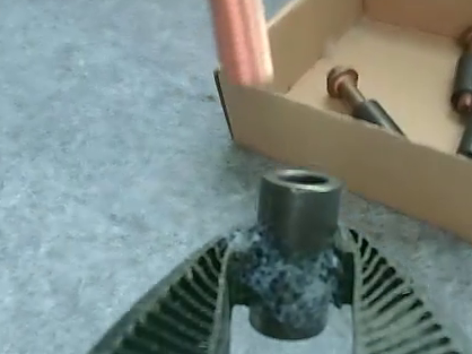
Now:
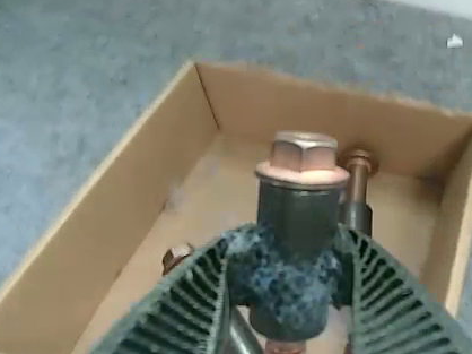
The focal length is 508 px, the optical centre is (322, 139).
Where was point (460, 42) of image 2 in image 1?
out of view
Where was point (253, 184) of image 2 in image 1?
[389, 49]
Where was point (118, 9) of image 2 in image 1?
out of view
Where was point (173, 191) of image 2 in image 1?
[328, 47]
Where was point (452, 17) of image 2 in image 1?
out of view
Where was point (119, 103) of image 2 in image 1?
out of view
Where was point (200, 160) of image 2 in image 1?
[348, 31]
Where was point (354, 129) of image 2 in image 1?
out of view
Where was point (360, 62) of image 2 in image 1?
out of view
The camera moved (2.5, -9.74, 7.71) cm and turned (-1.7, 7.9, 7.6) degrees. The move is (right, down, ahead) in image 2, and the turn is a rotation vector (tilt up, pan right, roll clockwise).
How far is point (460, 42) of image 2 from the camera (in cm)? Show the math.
Match in image 1: out of view, so can't triangulate
Depth ≈ 34.3 cm
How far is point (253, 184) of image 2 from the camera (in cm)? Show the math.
Match in image 1: (389, 49)
Lens distortion: small
Corrected for the turn = (389, 49) rotated by (1.7, -7.9, -7.6) degrees = (306, 31)
Parallax in y = 31 − 184 = -153 px
Pixels from centre = 31 − 139 = -108 px
Depth = (focal length × move down − pixels from centre × move ahead) ÷ parallax = (508 × (-9.74) − (-108) × 7.71) ÷ (-153) = (-4947.92 − (-832.68)) ÷ (-153) = -4115.24 ÷ (-153) = 26.9 cm
